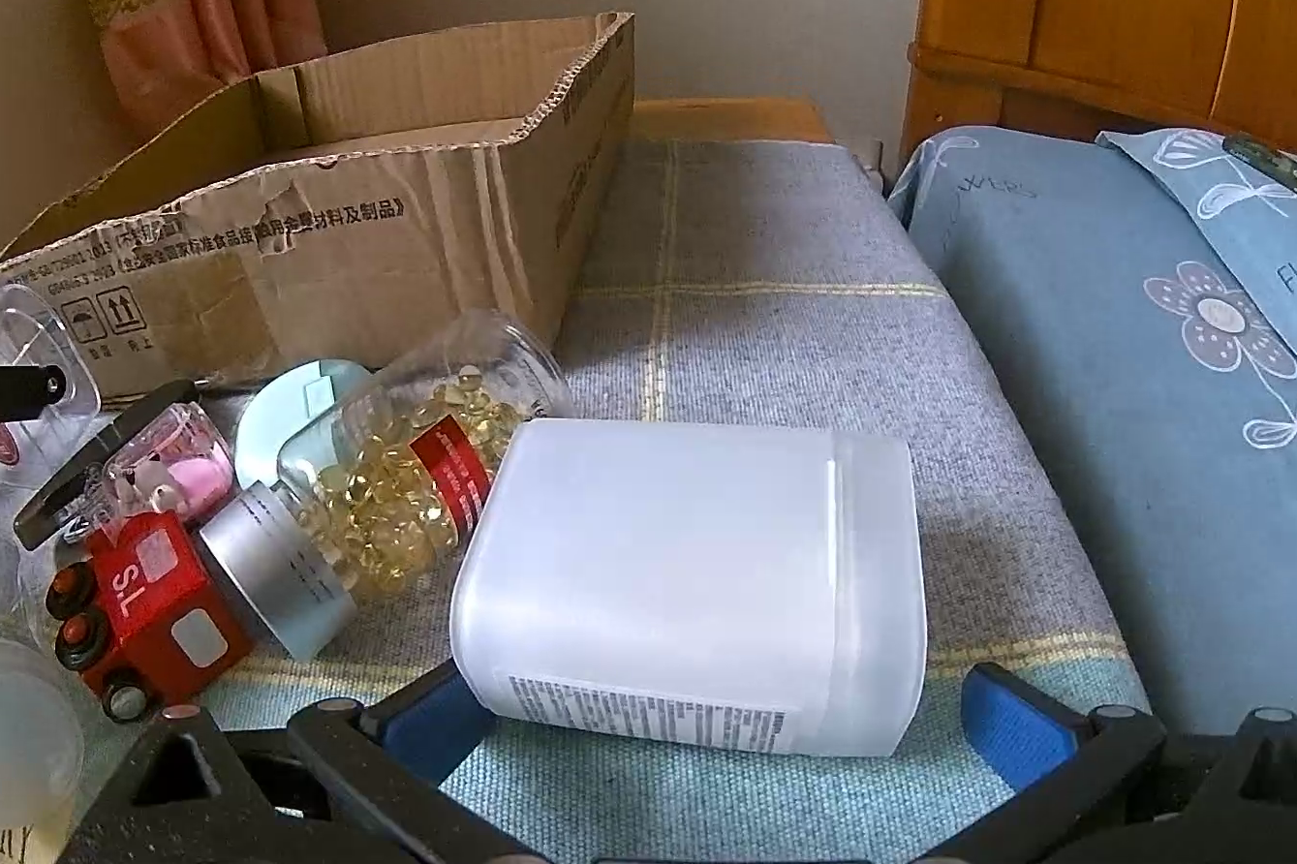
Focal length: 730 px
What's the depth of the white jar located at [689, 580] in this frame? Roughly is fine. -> 13 cm
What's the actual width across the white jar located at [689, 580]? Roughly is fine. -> 9 cm
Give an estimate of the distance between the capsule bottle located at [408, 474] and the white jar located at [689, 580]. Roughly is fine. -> 7 cm
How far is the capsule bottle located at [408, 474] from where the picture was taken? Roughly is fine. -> 15 cm
